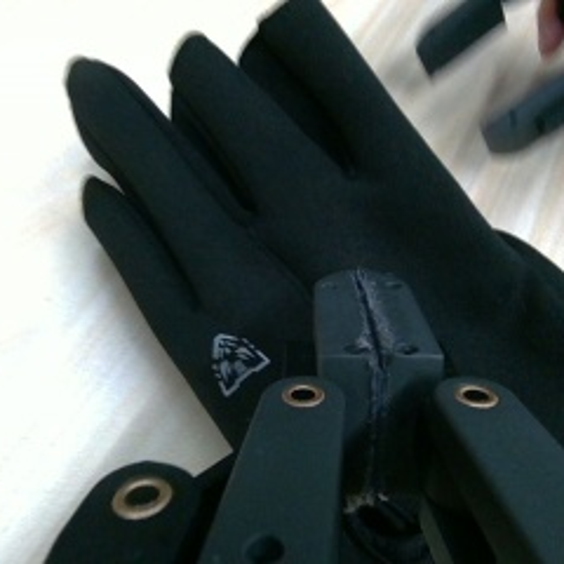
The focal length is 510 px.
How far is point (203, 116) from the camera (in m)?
0.183
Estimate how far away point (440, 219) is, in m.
0.177
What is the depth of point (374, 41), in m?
0.269
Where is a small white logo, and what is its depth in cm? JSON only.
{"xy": [240, 360], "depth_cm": 13.6}
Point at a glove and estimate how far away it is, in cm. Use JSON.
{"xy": [290, 186], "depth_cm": 17.9}
